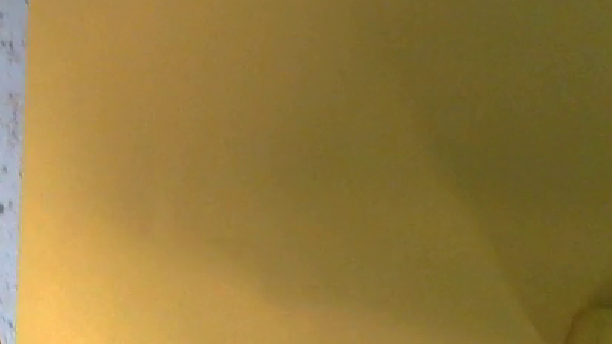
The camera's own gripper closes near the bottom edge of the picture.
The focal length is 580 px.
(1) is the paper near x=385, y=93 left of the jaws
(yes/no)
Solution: no
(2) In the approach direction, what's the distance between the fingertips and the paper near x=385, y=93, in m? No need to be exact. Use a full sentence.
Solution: The approach-axis offset between the TCP and the paper near x=385, y=93 is 0.03 m.
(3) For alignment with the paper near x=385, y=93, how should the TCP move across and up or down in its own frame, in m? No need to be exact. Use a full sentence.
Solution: To center the paper near x=385, y=93 on the tool axis, the gripper moves 0.02 m to the right and 0.03 m up.
